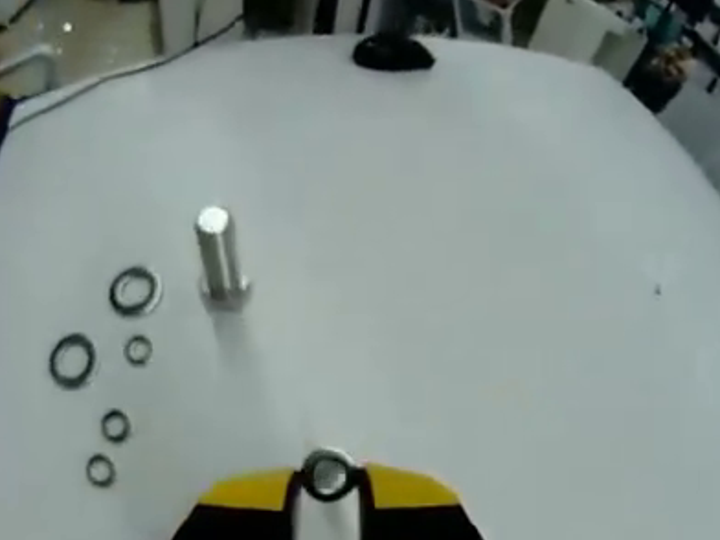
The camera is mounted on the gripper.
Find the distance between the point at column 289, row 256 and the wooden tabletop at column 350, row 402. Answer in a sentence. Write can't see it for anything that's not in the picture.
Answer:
can't see it
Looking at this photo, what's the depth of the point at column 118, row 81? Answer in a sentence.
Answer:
It's roughly 347 millimetres from the lens.
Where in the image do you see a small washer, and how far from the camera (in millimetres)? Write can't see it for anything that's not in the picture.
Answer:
column 327, row 476, 121 millimetres
